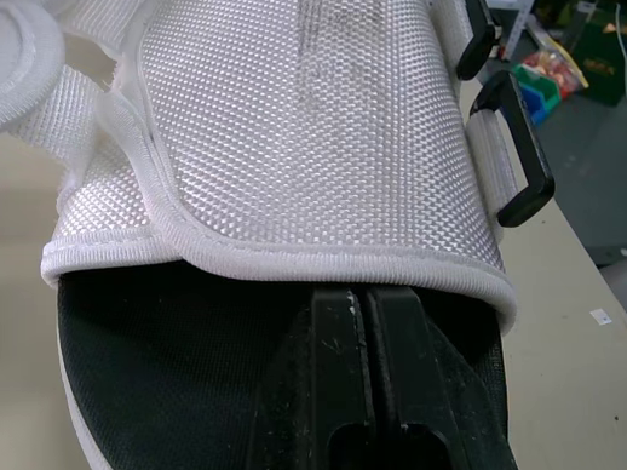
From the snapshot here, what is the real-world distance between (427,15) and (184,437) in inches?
5.06

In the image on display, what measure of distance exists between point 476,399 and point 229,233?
5.0 cm

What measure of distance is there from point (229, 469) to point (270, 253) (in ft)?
0.132

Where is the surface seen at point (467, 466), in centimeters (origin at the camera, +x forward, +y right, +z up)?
(5.4, 1.8, -2.7)

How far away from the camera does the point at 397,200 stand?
9.4 cm

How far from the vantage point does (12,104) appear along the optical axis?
0.094 meters

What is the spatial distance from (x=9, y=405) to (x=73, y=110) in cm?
7.2

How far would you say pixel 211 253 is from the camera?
0.291 feet

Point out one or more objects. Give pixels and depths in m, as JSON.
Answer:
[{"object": "footbed", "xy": [161, 414], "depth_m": 0.092}]

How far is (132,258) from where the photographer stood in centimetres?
9.8

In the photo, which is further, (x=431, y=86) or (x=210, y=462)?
(x=431, y=86)

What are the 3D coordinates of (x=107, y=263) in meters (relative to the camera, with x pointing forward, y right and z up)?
(0.101, -0.044, -0.006)

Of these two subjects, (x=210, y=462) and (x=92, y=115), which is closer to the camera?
(x=210, y=462)

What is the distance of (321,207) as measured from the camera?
0.090 m

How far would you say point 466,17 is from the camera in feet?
0.453

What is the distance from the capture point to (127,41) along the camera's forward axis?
0.126 meters

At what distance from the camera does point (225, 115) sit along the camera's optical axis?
105 millimetres
